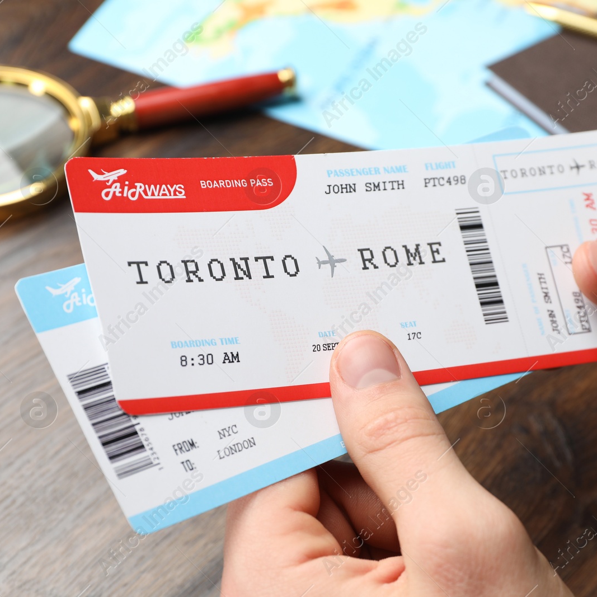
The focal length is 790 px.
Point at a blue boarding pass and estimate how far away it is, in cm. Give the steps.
Position in the image: (181, 440)
Edges: (55, 375), (513, 379)
Size in the image = √((513 - 55)² + (379 - 375)²) = 458 px
Real size ≈ 14.4 cm
Distance from the camera = focal length · real size / size in the image = 790 · 14.4 / 458 = 24.8 cm
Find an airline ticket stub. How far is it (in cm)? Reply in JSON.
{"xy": [352, 262], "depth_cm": 26.0}
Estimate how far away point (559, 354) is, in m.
0.272
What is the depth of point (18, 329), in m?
0.320
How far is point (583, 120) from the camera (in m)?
0.385
